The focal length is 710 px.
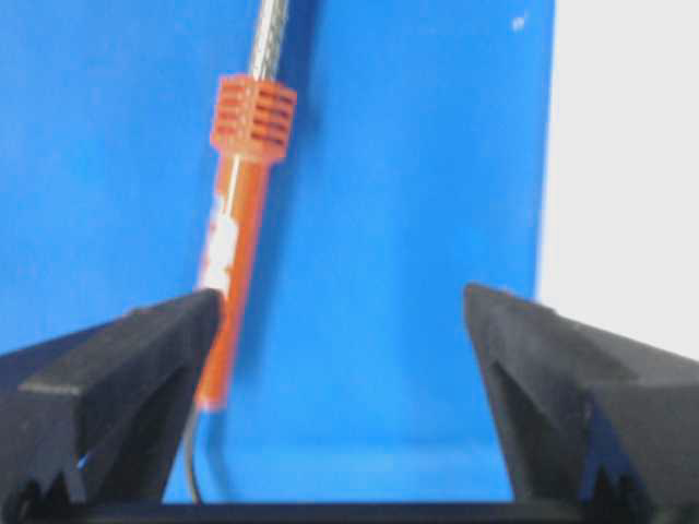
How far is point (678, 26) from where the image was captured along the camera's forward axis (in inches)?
9.62

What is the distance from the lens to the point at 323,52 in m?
0.238

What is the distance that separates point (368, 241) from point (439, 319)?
0.038 m

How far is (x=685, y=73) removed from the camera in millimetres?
247

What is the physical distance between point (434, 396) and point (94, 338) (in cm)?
16.3

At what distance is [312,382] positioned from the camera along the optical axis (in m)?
0.251

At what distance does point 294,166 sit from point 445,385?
0.094 m

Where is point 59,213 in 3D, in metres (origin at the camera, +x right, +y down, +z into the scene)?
(-0.096, -0.020, 0.239)

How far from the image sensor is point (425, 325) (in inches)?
9.91

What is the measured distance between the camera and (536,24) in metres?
0.242

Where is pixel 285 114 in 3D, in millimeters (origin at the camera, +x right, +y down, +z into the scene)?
(-18, -49, 218)

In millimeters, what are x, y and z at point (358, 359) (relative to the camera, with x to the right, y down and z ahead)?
(5, 31, 251)

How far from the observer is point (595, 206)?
9.88 inches

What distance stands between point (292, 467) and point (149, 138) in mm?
125

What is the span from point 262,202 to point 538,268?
0.332ft

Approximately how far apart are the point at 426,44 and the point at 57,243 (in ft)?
0.466

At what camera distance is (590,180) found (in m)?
0.250

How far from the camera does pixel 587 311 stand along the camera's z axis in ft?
0.837
